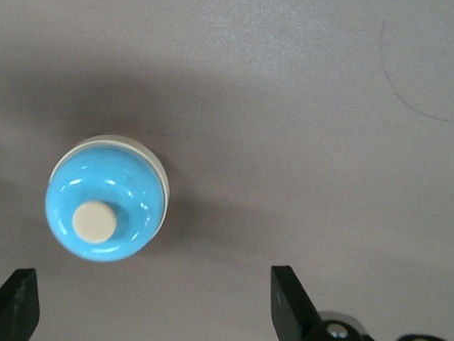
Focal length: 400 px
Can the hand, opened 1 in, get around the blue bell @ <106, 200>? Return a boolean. False
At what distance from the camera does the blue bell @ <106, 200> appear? 0.180 m
